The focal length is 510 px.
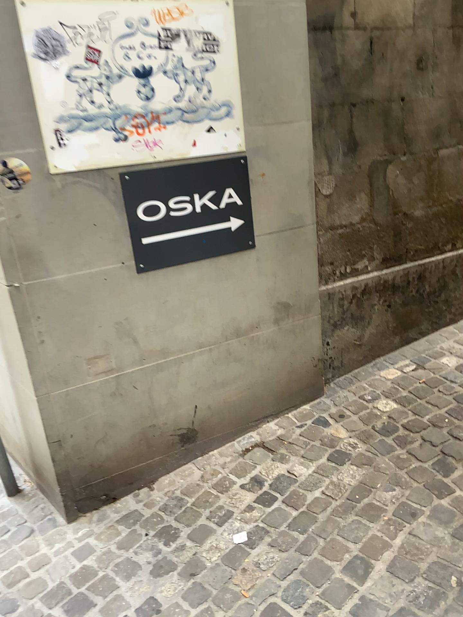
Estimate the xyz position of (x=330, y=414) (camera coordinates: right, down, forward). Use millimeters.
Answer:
(497, 562, 2553)

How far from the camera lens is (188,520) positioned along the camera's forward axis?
81.1 inches

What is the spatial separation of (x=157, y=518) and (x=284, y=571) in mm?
608

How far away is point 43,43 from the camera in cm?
174

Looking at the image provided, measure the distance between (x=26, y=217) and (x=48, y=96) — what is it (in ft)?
1.40

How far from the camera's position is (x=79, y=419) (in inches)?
84.2

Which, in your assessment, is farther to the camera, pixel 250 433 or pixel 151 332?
pixel 250 433

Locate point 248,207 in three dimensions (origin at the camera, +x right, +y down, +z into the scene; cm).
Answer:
(8, -42, 226)

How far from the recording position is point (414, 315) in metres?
3.01

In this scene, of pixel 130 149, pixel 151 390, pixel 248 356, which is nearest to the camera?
pixel 130 149

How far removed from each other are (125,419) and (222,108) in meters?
1.38

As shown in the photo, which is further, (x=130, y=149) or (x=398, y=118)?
(x=398, y=118)

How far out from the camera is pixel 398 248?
2855mm

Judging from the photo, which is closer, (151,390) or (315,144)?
(151,390)

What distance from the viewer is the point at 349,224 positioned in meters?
2.66

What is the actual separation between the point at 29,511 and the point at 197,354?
1060 mm

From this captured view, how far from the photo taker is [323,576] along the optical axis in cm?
171

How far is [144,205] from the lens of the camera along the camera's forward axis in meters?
2.05

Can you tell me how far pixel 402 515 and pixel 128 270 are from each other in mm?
1408

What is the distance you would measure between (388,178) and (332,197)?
0.37 m

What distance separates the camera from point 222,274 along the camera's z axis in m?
2.29

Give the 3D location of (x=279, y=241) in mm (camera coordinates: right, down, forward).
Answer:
(229, -282, 2379)

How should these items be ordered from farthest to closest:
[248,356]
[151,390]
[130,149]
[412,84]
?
[412,84] → [248,356] → [151,390] → [130,149]
